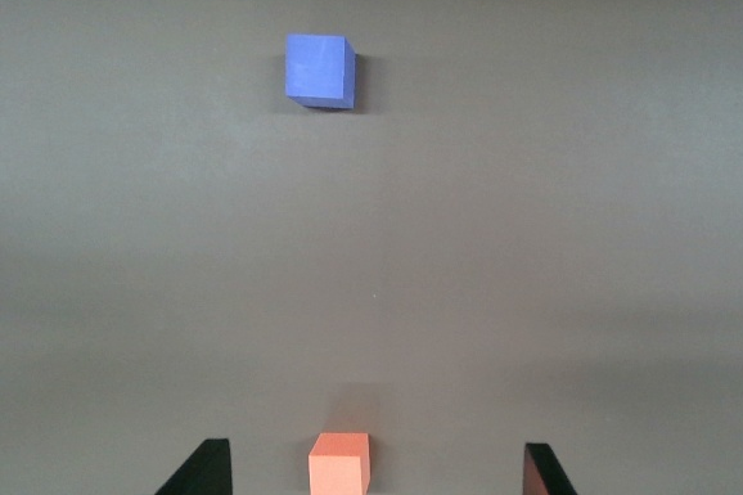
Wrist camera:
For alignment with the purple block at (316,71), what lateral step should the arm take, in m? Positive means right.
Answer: -0.084
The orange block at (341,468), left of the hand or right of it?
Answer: left
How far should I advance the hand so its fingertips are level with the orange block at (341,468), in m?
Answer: 0.382
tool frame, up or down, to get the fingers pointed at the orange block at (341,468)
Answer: down
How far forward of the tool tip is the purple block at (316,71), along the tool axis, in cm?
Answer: 36.0
